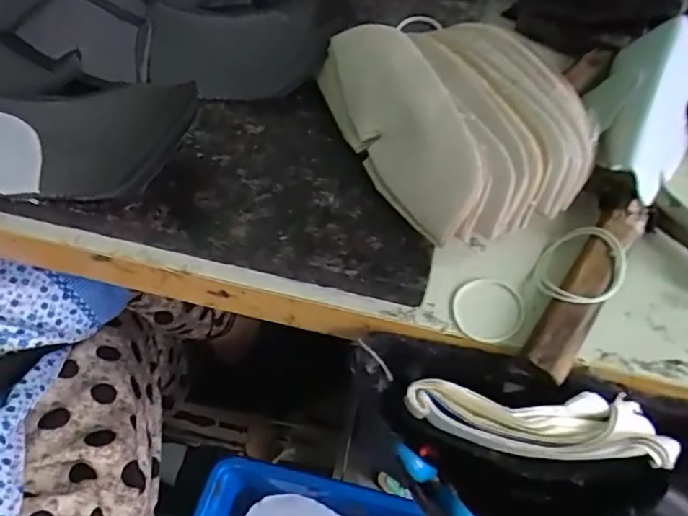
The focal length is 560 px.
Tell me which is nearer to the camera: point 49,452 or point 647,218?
point 647,218

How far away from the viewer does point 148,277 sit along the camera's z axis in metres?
0.353

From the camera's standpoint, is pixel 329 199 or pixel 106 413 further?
pixel 106 413

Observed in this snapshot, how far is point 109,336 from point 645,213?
0.462 metres

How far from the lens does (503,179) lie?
0.319 metres

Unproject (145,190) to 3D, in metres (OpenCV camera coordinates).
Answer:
(-0.122, -0.042, 0.342)

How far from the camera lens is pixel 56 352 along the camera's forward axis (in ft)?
1.508

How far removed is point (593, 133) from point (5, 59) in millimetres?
398

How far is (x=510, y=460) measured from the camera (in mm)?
352

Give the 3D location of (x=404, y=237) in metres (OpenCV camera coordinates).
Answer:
(0.036, -0.012, 0.330)

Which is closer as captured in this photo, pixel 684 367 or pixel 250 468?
pixel 684 367

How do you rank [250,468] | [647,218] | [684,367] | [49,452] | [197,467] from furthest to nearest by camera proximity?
[197,467] > [250,468] > [49,452] > [647,218] > [684,367]

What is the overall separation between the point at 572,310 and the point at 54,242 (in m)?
0.317

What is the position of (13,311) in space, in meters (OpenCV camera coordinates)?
(-0.266, 0.043, 0.446)

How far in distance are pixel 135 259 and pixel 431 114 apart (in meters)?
0.201

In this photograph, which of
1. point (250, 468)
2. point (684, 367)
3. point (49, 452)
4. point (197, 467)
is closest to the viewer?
point (684, 367)

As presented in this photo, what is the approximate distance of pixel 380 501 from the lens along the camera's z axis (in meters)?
0.569

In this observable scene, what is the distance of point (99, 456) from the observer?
41.6cm

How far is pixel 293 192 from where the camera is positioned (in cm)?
34.9

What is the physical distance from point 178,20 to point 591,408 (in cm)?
38.0

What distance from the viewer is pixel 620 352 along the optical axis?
0.320 m

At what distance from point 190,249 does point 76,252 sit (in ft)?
0.253

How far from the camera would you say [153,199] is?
1.116 ft
